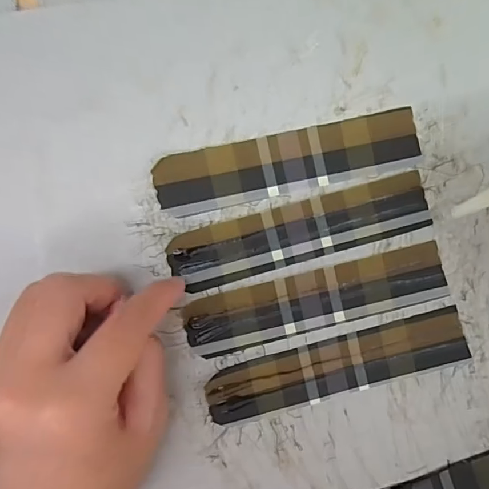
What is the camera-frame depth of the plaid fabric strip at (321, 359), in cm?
24.5
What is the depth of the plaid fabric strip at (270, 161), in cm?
24.1
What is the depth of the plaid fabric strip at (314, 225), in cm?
24.4
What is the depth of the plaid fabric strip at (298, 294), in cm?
24.4
